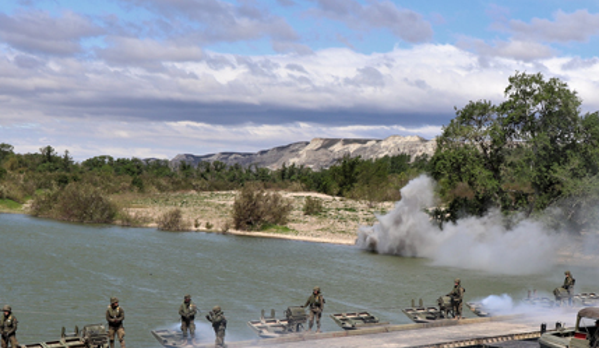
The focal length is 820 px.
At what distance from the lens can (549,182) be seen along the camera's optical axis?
70972 mm

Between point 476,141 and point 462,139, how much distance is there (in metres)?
1.32

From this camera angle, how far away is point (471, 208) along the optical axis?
73.0 m

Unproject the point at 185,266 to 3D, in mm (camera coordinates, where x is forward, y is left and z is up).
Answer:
(57959, 7980, -6447)

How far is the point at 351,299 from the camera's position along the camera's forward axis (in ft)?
152

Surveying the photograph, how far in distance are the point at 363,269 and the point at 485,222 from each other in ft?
49.9

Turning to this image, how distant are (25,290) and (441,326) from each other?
23.8m

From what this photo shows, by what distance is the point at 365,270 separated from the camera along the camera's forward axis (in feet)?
199

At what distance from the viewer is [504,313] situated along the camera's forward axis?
38018 millimetres

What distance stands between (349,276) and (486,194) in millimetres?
20957

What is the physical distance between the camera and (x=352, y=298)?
4678cm

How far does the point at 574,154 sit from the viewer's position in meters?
71.6

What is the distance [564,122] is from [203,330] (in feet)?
164

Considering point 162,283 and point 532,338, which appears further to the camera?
point 162,283

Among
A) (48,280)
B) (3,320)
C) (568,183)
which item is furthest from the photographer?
(568,183)

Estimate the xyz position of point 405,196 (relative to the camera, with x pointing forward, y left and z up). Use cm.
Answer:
(7481, -971, -205)

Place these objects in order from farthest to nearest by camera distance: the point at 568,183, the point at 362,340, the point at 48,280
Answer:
the point at 568,183 > the point at 48,280 > the point at 362,340

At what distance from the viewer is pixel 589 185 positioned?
2665 inches

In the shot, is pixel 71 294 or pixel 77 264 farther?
pixel 77 264

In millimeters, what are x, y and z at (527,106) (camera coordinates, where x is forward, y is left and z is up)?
(72897, -20421, 6002)

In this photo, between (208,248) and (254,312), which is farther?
(208,248)

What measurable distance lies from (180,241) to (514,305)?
136ft

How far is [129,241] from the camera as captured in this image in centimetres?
7516
